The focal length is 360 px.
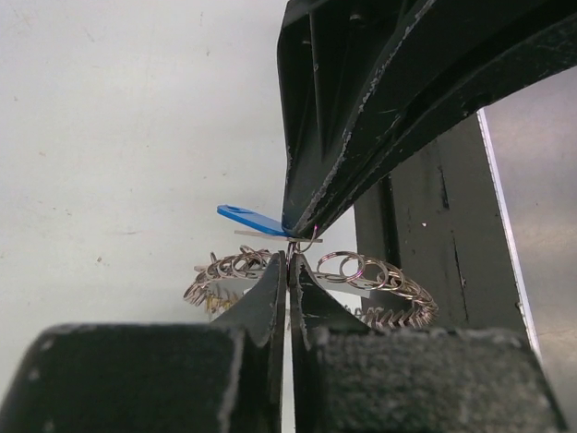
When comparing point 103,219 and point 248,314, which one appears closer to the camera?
point 248,314

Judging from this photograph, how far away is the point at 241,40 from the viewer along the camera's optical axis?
1.473 feet

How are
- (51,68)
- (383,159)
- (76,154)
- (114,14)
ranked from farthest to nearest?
1. (114,14)
2. (51,68)
3. (76,154)
4. (383,159)

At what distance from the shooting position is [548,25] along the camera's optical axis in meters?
0.083

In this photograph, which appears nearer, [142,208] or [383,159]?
[383,159]

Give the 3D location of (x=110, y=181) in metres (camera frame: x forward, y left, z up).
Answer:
(0.368, 0.182, 0.036)

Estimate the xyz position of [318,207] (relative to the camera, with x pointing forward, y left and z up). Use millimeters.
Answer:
(133, -11, 3)

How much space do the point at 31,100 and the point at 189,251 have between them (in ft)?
0.822

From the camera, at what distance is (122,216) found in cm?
35.6

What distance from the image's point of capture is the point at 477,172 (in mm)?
401

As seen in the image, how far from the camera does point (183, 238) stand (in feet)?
1.155

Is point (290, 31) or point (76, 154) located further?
point (76, 154)

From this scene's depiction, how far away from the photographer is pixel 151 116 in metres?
0.399

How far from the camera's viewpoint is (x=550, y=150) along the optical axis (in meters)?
0.423

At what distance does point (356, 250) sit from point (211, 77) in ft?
0.858

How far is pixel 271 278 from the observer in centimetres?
11.2

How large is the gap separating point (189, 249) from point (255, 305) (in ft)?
0.893

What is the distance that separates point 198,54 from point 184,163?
0.150 metres

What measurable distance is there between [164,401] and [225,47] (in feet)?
1.553

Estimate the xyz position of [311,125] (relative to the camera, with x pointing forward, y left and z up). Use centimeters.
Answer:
(13.7, -0.9, 3.5)

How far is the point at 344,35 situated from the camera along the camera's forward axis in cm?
11.4

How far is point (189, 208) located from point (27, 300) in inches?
6.44

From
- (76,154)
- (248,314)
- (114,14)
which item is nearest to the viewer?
(248,314)
